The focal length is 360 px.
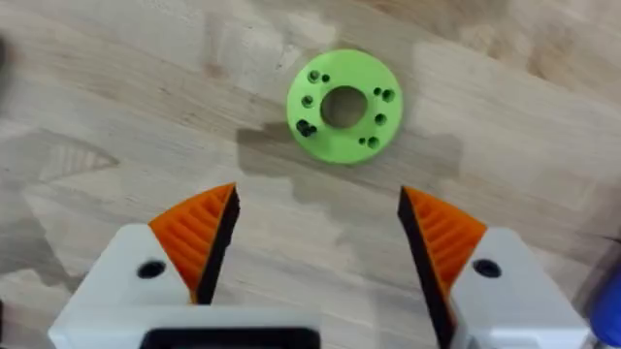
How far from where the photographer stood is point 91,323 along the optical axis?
0.096 m

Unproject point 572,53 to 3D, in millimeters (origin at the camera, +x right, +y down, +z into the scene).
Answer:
(196, -88, 269)

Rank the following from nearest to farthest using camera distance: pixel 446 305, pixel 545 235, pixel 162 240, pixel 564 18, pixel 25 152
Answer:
pixel 446 305 < pixel 162 240 < pixel 564 18 < pixel 25 152 < pixel 545 235

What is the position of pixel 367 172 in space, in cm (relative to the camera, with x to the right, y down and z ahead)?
(4.6, 0.2, 30.9)

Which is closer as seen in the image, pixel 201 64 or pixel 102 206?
pixel 201 64

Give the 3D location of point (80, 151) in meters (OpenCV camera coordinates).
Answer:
(-0.202, -0.015, 0.305)

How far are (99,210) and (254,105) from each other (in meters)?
0.180

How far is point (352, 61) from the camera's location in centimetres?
25.6

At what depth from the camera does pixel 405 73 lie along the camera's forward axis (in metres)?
0.277

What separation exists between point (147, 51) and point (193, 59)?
36 millimetres

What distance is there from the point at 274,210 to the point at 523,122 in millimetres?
225

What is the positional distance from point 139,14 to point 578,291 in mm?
473

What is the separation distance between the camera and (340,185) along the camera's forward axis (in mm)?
315

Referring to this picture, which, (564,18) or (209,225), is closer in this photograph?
(209,225)

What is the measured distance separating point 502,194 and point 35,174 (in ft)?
1.363

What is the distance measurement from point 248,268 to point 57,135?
205 mm

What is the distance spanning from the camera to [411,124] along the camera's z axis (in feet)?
0.959

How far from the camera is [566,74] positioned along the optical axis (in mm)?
275

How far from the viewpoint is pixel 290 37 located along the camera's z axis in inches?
10.54

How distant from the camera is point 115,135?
0.981ft

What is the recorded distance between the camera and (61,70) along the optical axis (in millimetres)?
278

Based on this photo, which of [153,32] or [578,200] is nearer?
[153,32]

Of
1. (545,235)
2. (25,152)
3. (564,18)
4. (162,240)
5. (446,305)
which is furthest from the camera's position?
(545,235)
